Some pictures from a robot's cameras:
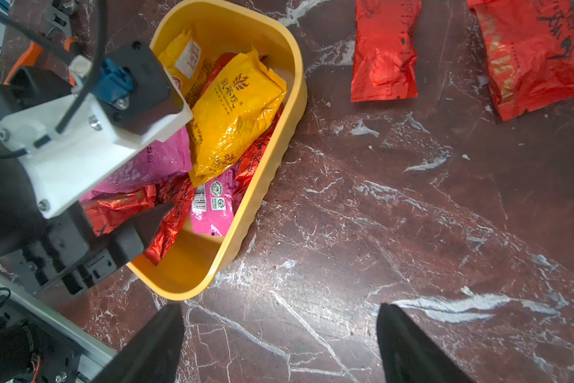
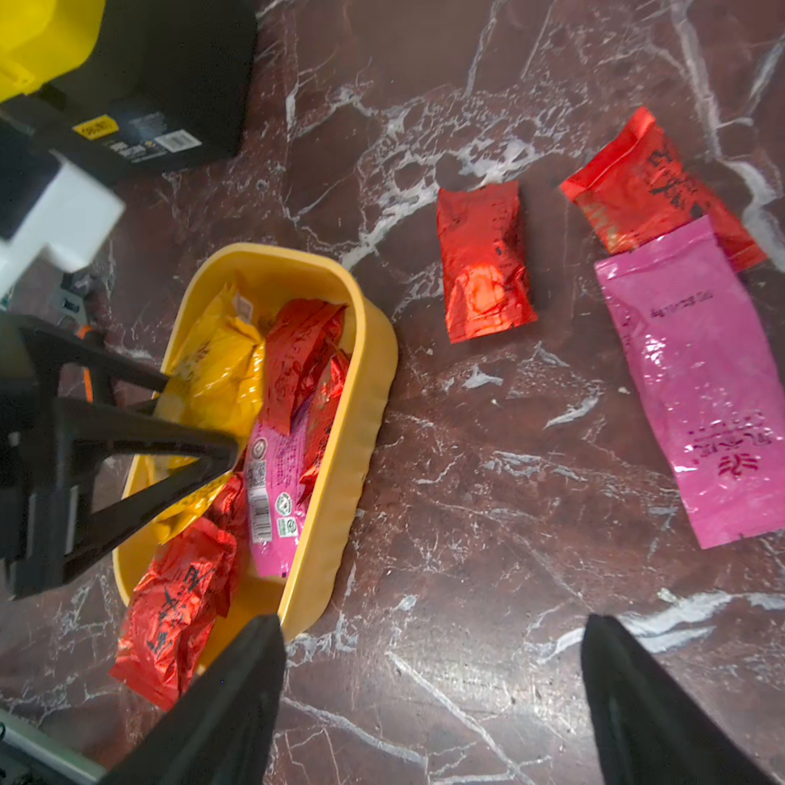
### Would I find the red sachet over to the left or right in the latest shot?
Right

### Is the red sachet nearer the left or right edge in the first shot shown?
Left

